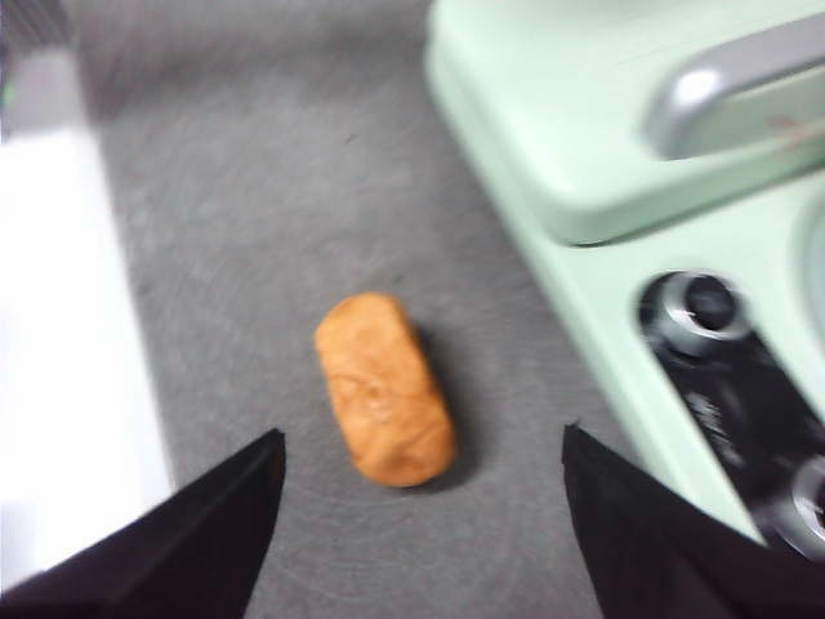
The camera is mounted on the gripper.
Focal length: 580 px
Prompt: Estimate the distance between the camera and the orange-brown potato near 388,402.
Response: 0.253 m

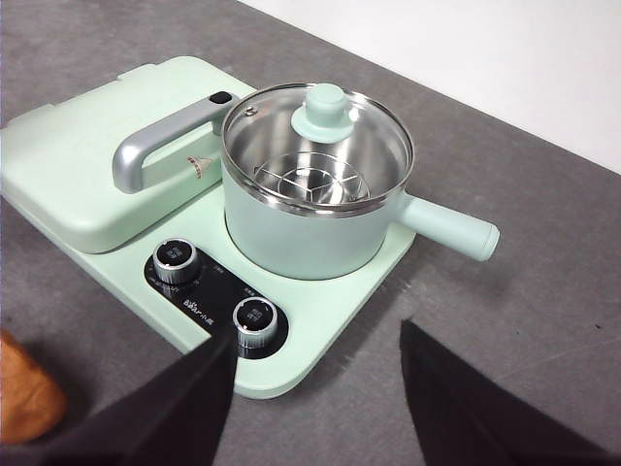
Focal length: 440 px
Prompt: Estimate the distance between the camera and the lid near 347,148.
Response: 0.402 m

